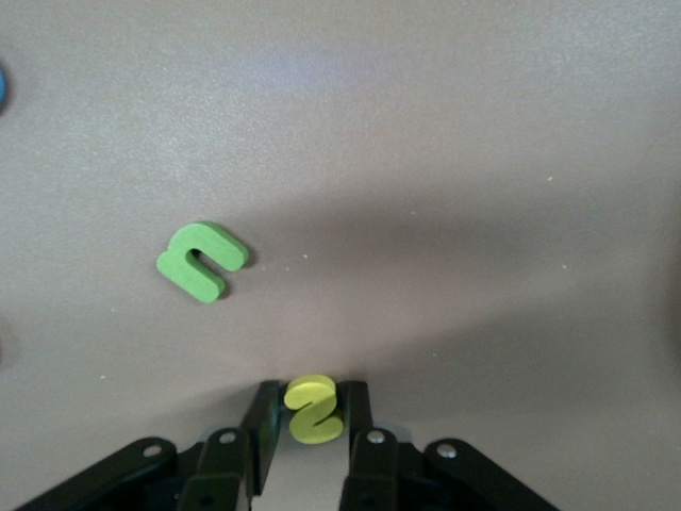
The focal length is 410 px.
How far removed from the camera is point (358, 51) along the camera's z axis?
5.44 inches

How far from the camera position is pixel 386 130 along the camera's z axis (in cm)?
14.3

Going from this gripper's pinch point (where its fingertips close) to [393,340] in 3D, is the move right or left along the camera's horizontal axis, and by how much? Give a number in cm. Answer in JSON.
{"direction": "right", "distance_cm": 3.0}

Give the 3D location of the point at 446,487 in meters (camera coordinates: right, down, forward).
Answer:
(0.026, 0.057, 0.101)

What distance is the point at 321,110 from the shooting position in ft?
0.462

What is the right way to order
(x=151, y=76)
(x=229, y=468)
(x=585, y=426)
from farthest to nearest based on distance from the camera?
(x=585, y=426)
(x=151, y=76)
(x=229, y=468)

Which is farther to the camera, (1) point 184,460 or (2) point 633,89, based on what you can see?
(2) point 633,89

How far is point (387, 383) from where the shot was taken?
6.24 inches

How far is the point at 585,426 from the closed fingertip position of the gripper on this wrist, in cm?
10.9

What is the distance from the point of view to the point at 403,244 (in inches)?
5.88

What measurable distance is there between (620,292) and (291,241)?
12.6 cm

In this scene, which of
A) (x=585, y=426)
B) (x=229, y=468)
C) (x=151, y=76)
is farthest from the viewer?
(x=585, y=426)

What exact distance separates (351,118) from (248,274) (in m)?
0.066

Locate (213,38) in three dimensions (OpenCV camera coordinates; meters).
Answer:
(-0.043, -0.073, 0.136)

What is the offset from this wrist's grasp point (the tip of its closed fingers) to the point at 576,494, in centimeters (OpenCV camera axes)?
(10.8, 3.9, 0.6)

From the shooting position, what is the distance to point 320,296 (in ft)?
0.498

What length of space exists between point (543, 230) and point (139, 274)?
14.8 cm

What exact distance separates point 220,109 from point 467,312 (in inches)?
4.51

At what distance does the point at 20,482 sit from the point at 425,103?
211 mm

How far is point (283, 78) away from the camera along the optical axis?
13.9 centimetres

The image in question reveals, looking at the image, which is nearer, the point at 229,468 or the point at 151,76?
the point at 229,468

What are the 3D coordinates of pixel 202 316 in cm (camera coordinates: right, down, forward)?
(-5.2, 2.2, 15.2)

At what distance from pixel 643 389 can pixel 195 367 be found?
0.577 feet

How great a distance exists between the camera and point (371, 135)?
14.3cm

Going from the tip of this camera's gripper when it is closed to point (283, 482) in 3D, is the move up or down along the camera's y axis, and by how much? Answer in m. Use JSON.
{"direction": "down", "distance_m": 0.031}

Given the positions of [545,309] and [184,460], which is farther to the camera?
[545,309]

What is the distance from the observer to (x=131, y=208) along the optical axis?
14.4cm
